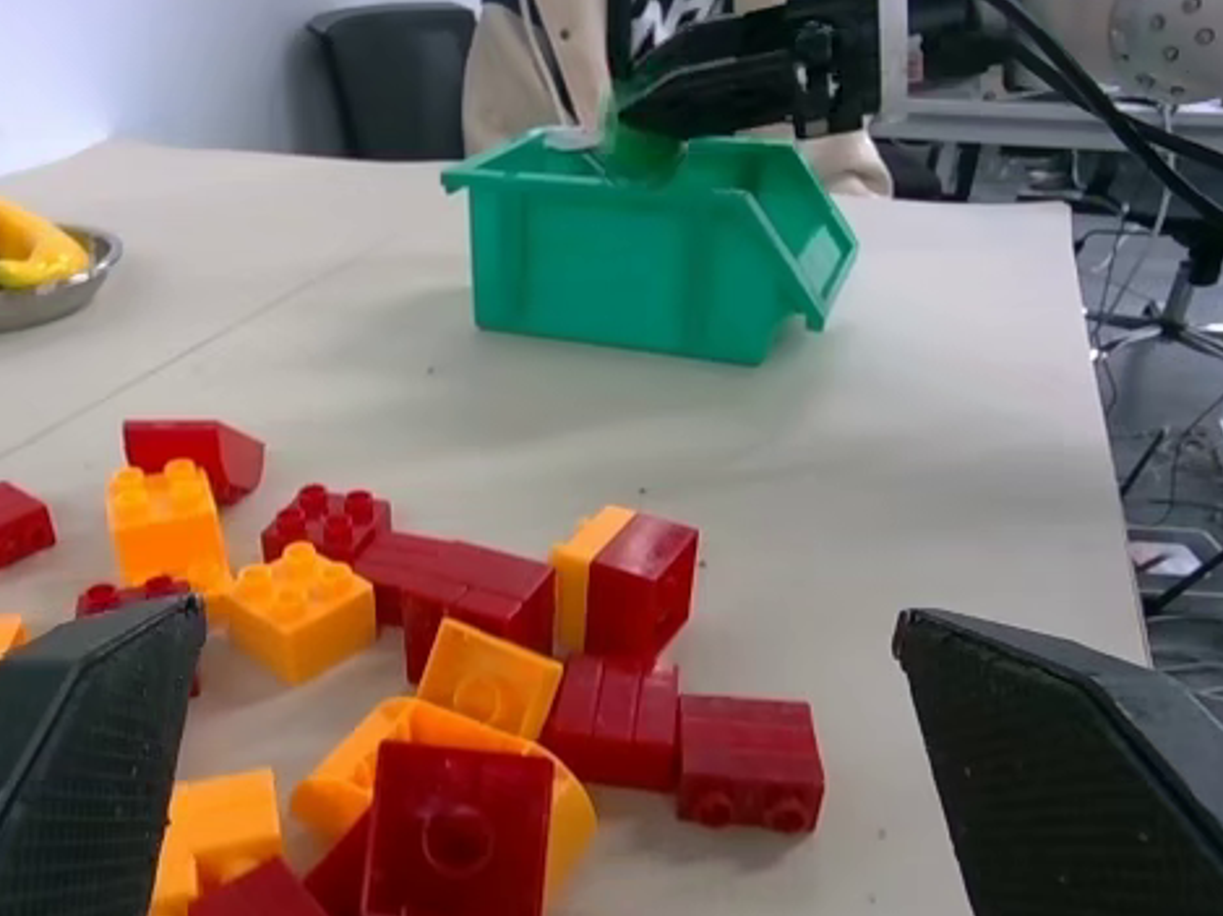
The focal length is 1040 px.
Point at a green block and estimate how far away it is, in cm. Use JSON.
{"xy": [692, 259], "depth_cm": 46.4}
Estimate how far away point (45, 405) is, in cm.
46.0
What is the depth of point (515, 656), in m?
0.26
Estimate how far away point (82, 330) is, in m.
0.54
